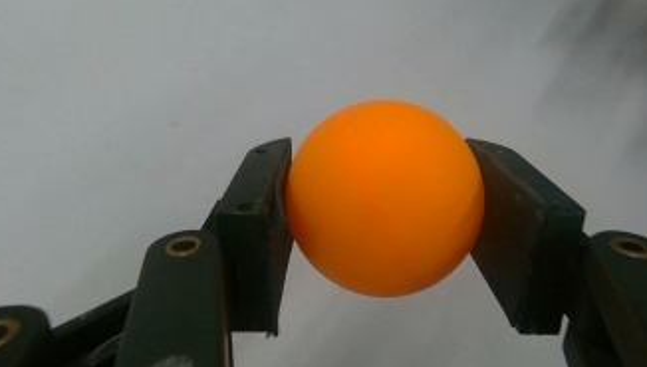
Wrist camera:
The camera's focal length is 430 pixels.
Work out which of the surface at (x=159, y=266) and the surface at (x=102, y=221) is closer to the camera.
the surface at (x=159, y=266)
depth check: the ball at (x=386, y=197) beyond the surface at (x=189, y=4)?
no
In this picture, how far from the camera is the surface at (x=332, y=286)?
approximately 0.169 metres
